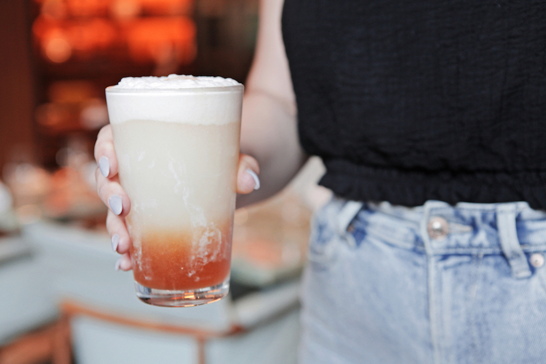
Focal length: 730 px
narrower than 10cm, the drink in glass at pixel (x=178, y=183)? yes
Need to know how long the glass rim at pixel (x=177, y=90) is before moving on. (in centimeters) about 9.0cm
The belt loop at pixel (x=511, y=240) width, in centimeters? about 1.2cm
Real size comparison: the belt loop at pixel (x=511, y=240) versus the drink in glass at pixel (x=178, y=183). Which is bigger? the drink in glass
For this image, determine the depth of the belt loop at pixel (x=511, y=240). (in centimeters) about 51.1cm
